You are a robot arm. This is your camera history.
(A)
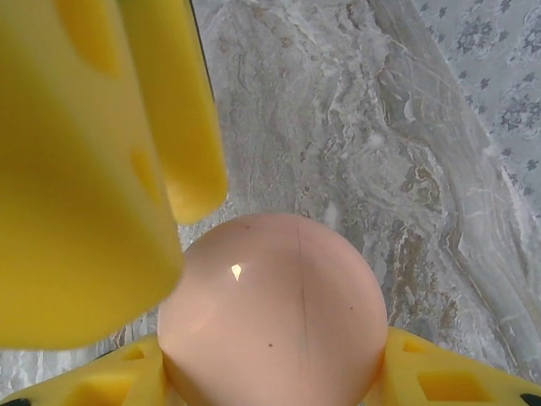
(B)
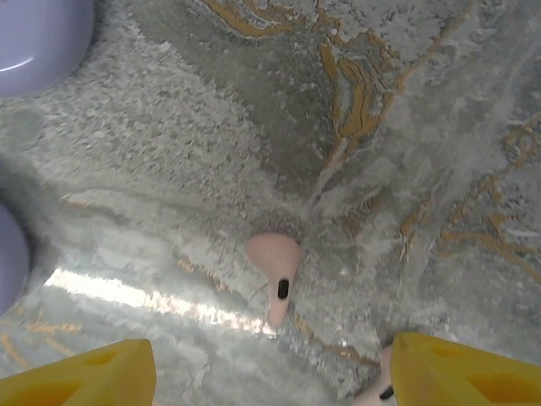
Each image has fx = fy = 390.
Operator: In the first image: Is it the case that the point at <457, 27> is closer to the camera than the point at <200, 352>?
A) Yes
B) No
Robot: B) No
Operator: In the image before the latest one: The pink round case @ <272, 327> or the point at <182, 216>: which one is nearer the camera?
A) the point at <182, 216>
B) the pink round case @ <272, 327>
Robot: B) the pink round case @ <272, 327>
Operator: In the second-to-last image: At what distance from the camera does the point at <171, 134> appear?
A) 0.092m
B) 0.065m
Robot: A) 0.092m
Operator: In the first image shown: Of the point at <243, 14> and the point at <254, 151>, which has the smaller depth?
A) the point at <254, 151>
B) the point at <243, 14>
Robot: A) the point at <254, 151>
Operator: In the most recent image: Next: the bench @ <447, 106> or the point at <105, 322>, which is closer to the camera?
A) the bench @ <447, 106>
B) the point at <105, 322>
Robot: A) the bench @ <447, 106>
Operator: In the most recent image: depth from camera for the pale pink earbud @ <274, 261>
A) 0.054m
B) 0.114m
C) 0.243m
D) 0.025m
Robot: B) 0.114m
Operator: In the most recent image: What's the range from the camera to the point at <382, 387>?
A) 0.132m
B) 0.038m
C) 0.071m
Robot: A) 0.132m
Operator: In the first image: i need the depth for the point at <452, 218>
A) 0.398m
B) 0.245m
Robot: A) 0.398m
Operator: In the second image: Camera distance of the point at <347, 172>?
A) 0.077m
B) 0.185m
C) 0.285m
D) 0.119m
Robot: D) 0.119m
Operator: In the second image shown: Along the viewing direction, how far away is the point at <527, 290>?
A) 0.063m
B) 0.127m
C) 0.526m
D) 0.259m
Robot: B) 0.127m
